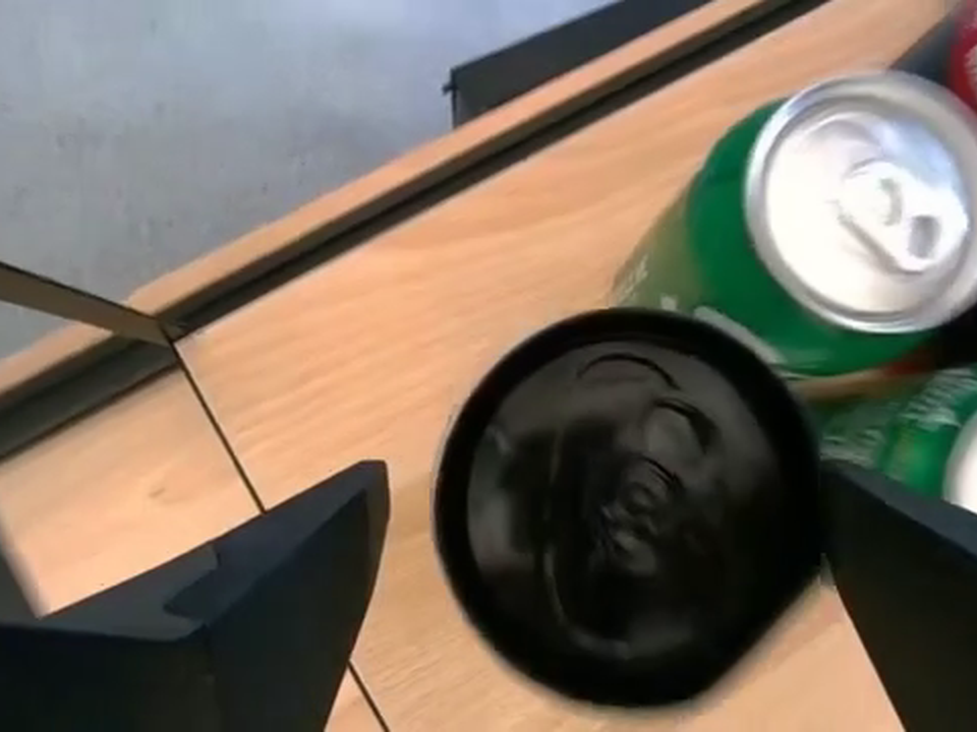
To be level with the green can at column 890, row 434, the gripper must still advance 3.6 centimeters.
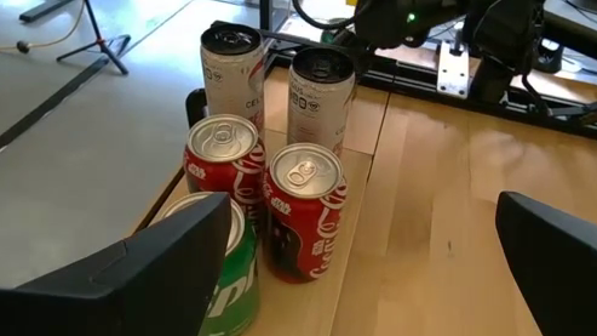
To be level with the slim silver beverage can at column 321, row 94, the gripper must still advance 22.5 centimeters.
